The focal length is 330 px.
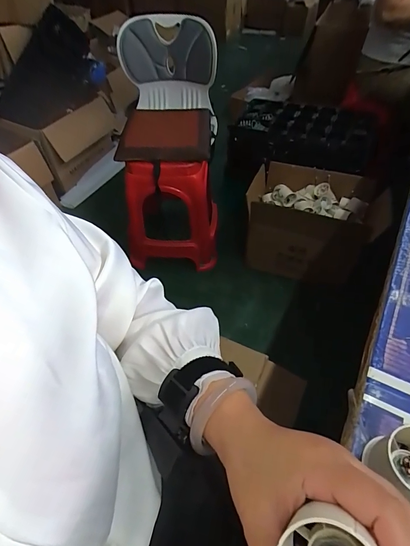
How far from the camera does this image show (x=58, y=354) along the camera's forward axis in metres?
0.214

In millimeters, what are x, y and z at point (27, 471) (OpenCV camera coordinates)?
(-101, 113, 187)

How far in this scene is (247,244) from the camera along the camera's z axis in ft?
4.422

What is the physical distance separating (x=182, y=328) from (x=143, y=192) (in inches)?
36.59

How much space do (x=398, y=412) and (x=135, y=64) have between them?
124.5cm

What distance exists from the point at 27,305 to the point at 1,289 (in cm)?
1.7

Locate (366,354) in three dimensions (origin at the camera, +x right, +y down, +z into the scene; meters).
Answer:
(0.174, 0.089, 0.358)

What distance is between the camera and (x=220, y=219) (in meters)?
1.351

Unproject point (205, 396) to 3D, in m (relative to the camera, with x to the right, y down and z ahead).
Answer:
(0.000, 0.099, 0.267)

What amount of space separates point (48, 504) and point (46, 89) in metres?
1.728

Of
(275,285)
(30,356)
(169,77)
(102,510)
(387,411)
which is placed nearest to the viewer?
(30,356)

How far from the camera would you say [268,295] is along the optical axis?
137.8cm

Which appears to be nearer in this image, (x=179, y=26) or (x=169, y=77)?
(x=179, y=26)

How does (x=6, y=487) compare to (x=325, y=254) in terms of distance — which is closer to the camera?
(x=6, y=487)

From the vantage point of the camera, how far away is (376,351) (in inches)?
14.06

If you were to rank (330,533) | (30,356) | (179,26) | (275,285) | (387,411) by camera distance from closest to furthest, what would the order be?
(330,533) → (30,356) → (387,411) → (179,26) → (275,285)

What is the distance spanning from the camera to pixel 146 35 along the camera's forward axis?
1057 millimetres

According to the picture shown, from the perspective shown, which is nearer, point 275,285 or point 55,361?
point 55,361

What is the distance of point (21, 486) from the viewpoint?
184mm

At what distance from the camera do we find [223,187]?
5.605ft

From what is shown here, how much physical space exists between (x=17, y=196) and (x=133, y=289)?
0.152 metres

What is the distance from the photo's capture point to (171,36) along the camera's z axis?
105.2 centimetres

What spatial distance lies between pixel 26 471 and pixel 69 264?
0.125m
